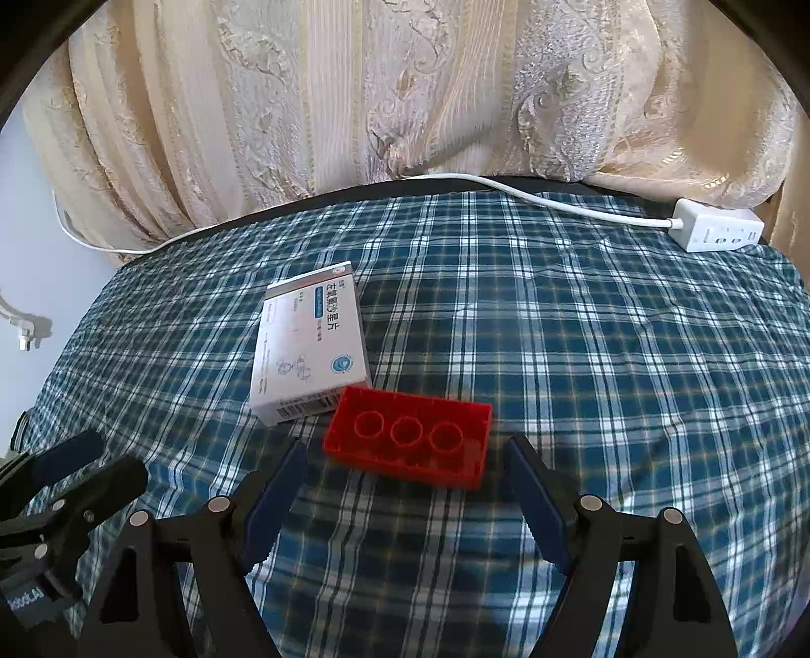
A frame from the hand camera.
To grasp the red building brick at 410,436, the gripper must open about 3.4 cm.
The distance from the red building brick at 410,436 to the medicine box at 312,350 is 7.0 cm.
In the comparison between the curtain at 405,91 and the red building brick at 410,436, the closer to the camera is the red building brick.
